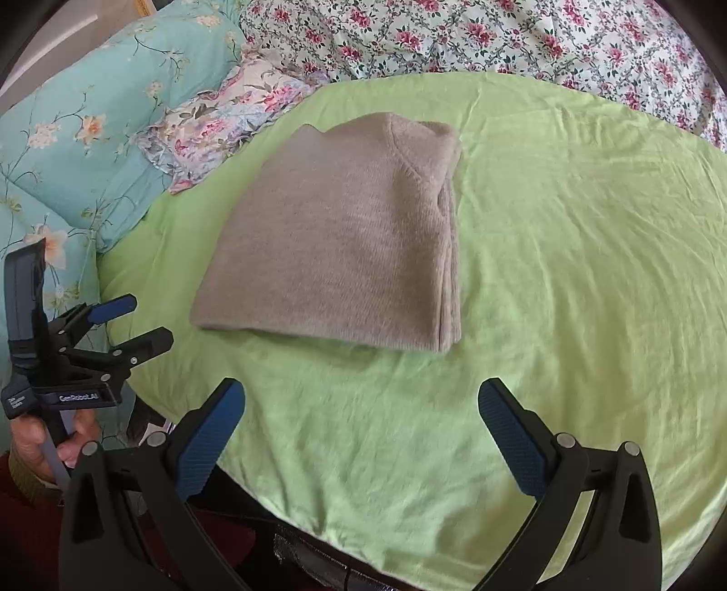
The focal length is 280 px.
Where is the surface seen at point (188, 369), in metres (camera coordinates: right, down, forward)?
(-0.170, 0.062, 0.237)

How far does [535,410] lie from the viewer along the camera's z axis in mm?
145

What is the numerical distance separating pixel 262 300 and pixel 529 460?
196 mm

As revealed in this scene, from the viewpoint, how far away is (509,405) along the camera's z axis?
84mm

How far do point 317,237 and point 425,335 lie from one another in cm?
10.9

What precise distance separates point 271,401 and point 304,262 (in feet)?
0.349

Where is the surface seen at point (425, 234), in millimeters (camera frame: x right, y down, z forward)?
(44, -49, 181)

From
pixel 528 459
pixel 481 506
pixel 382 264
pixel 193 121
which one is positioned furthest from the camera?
pixel 193 121

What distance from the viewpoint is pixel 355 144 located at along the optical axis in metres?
0.259

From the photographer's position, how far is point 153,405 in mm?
249

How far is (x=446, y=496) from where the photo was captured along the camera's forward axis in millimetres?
139

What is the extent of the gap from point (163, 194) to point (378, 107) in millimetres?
498

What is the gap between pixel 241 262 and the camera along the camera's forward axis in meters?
0.226

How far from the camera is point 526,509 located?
11.5 centimetres

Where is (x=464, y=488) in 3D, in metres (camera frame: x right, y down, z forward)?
(0.064, 0.112, 0.138)

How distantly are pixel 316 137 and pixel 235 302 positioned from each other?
0.795 ft

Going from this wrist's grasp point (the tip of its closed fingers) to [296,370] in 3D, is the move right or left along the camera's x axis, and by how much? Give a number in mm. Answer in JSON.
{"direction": "left", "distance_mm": 47}

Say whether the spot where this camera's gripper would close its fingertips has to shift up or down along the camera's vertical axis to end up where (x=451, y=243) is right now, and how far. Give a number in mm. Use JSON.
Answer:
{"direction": "up", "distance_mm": 81}

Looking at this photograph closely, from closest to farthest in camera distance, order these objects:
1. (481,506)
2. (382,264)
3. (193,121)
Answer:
(481,506)
(382,264)
(193,121)

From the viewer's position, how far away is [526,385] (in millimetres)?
155

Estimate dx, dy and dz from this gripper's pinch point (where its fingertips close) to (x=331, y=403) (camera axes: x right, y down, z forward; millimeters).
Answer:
(-21, 29, 53)

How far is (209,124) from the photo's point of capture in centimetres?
45.8

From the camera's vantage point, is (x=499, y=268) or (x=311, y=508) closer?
(x=311, y=508)

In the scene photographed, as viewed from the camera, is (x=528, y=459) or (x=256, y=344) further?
(x=256, y=344)

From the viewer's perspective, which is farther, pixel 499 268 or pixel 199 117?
pixel 199 117

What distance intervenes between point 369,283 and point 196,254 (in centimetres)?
28.6

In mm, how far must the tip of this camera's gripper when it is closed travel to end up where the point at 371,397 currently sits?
53
